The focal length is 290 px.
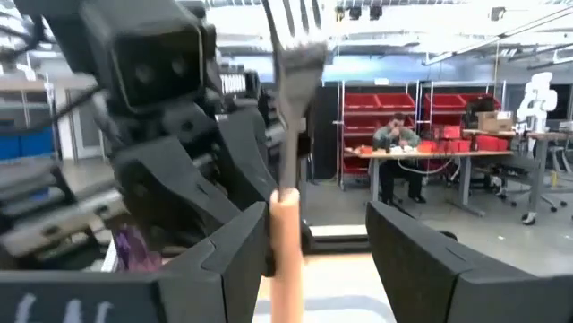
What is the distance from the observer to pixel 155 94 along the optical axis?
153mm

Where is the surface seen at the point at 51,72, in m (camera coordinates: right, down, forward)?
(-3.157, -1.217, 3.824)

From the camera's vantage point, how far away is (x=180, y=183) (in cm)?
13.2

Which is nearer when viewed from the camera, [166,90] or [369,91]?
[166,90]

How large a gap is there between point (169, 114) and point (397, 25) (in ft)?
17.472

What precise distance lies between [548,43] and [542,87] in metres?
2.283

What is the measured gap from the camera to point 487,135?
3427 millimetres

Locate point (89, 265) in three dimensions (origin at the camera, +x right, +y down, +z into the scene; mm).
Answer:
(-106, 54, 153)

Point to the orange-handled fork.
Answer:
(291, 108)

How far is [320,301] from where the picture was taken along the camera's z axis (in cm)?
53.2

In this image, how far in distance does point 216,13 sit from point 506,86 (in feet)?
16.013

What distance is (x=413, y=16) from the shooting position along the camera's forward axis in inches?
179.15

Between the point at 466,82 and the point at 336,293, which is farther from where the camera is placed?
the point at 466,82

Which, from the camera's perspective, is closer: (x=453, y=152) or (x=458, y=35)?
(x=453, y=152)

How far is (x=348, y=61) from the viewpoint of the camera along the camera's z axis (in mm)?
4971

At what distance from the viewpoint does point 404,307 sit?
0.078 metres

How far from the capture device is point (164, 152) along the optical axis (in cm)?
13.6

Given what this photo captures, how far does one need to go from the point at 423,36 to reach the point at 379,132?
2.352 metres
